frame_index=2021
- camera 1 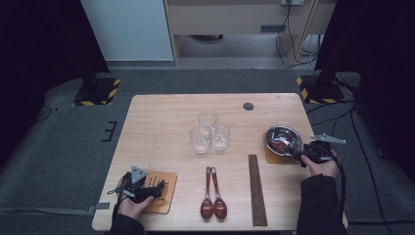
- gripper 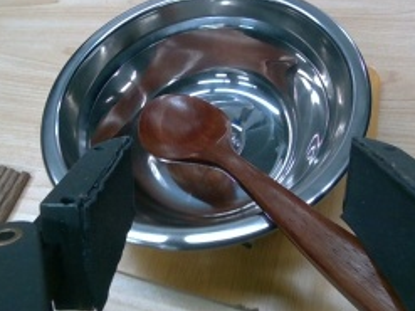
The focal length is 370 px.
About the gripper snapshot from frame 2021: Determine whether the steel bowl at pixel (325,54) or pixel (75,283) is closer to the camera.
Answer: pixel (75,283)
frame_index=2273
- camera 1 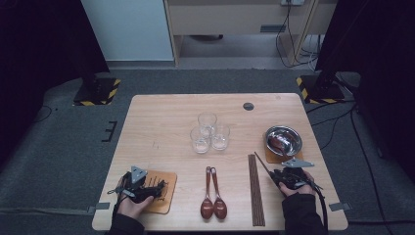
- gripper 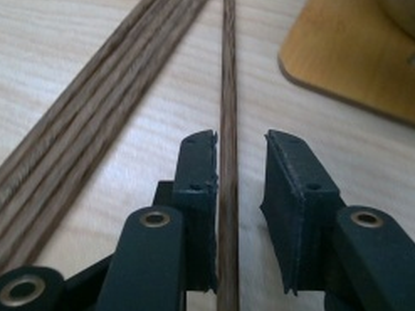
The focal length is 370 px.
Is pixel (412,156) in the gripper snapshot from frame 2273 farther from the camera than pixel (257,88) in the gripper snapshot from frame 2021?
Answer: no
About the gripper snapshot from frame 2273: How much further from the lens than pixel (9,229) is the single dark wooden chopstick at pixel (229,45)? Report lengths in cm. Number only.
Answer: 2.7
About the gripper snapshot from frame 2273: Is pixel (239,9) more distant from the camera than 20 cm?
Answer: no
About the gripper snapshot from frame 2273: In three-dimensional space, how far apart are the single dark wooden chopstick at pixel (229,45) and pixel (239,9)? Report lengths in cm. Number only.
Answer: 2.4
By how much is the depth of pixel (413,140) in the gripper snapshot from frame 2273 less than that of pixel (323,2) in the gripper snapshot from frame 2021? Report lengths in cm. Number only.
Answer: 11.2
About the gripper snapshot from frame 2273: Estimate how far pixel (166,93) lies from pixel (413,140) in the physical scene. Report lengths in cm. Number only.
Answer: 9.2
